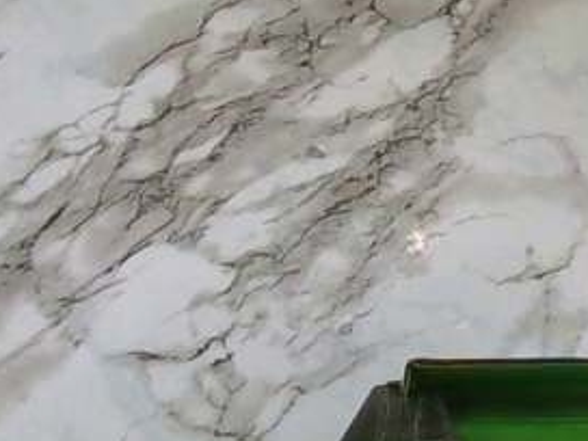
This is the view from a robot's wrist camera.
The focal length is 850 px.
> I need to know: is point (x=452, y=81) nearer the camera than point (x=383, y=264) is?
No.
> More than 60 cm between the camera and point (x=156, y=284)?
No.
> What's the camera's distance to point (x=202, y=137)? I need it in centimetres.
30.1 cm.
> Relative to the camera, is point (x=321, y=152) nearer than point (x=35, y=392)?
No.
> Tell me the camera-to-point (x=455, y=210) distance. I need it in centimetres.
28.0 cm.
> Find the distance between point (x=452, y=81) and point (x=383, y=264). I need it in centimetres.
8.8 cm.
